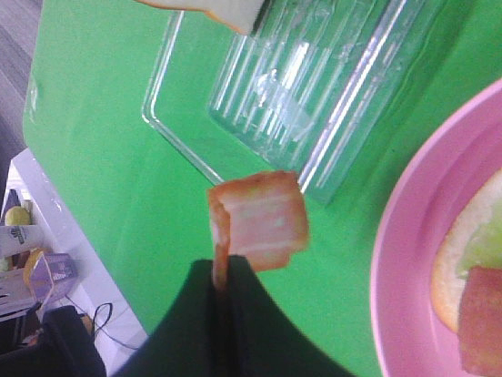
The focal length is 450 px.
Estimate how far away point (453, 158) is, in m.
0.19
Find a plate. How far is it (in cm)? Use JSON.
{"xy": [424, 375], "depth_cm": 20.1}
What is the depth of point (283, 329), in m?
0.08
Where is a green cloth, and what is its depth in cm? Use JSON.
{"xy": [133, 193], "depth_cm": 40.7}
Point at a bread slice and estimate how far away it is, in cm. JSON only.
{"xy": [448, 285], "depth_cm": 18.4}
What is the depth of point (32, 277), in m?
1.01
